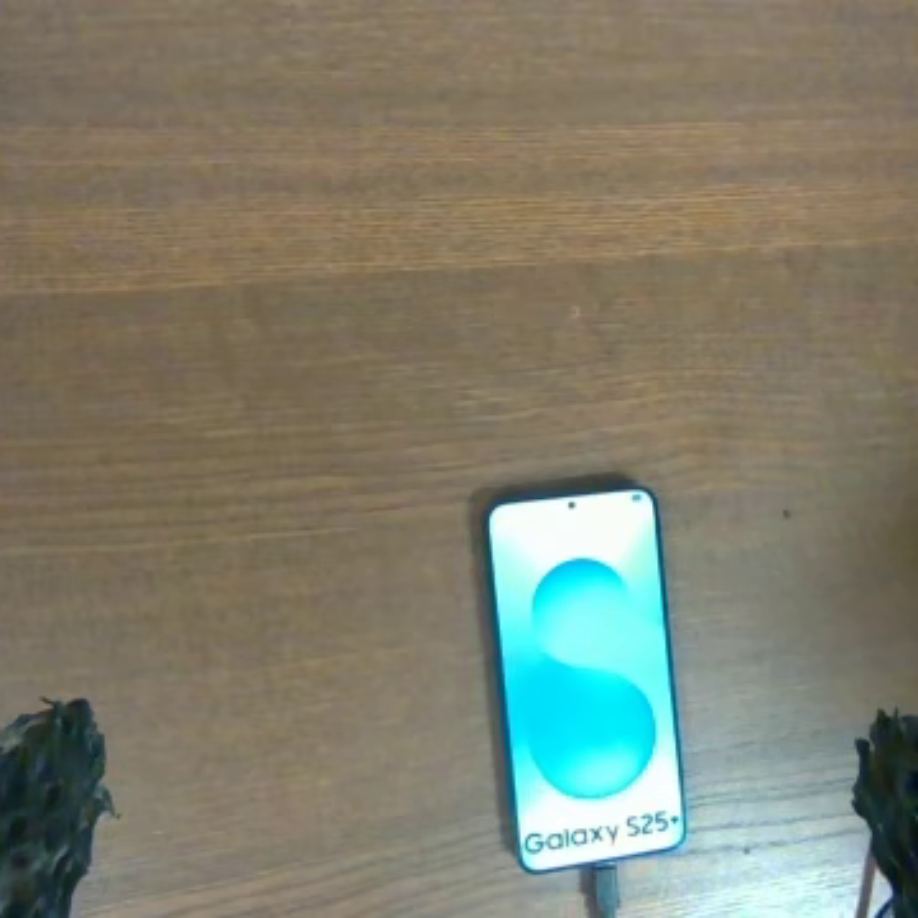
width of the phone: 7.3 centimetres
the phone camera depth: 35.3 centimetres
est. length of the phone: 15.7 centimetres
